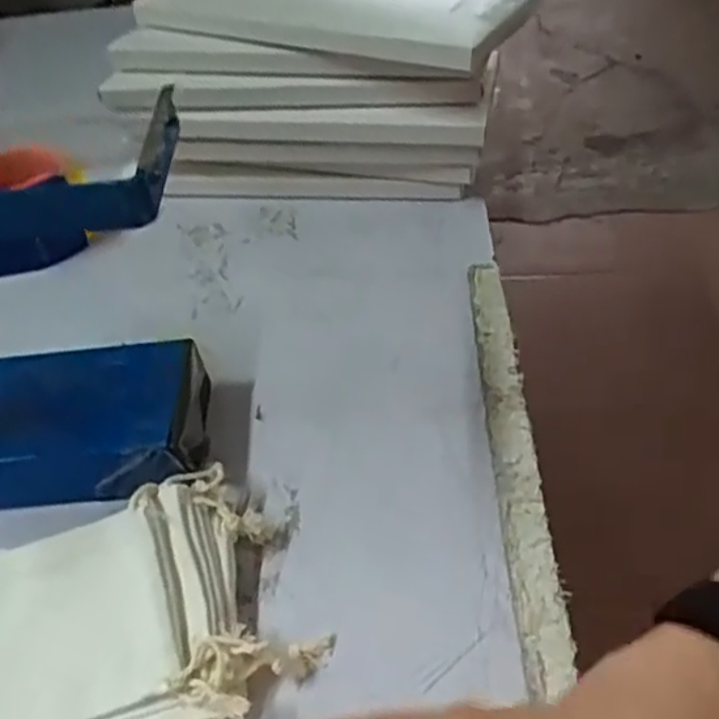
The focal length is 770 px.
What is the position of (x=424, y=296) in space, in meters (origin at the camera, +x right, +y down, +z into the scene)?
(0.043, -0.042, 0.514)

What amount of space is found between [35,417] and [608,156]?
197.5 centimetres

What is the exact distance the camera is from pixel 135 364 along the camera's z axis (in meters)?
0.436

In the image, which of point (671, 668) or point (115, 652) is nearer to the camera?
point (671, 668)

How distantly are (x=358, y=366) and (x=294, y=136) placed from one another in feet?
0.666

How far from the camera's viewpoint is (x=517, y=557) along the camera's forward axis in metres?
0.371

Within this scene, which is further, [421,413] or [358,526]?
[421,413]

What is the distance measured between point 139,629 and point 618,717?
0.201m

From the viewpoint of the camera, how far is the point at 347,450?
0.430m

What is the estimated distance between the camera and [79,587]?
0.358 m

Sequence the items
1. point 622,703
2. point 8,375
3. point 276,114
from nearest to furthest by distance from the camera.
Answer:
point 622,703
point 8,375
point 276,114

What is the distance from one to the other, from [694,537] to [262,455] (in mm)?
2027

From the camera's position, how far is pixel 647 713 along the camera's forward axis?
27.3 cm

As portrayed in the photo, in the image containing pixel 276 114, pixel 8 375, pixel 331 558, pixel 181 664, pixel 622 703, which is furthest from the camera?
pixel 276 114

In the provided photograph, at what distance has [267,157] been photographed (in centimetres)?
59.3

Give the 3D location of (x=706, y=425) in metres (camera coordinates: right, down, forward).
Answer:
(0.905, 0.172, 2.014)

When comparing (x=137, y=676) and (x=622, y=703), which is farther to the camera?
(x=137, y=676)

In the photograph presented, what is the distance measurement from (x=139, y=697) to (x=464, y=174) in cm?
40.9

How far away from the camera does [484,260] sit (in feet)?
1.751

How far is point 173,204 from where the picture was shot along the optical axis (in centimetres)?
61.5

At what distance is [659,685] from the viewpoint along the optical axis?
27.9 cm

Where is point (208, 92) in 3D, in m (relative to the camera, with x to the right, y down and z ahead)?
(-0.113, -0.199, 0.570)

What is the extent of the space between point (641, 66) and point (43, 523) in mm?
2518
